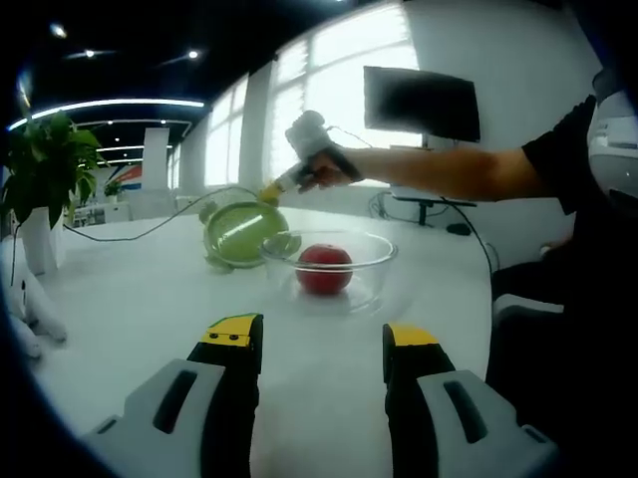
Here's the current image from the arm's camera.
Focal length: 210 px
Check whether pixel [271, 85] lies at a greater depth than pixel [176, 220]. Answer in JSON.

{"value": true}

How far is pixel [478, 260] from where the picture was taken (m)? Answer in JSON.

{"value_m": 0.394}

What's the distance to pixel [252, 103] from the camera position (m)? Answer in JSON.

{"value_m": 2.492}

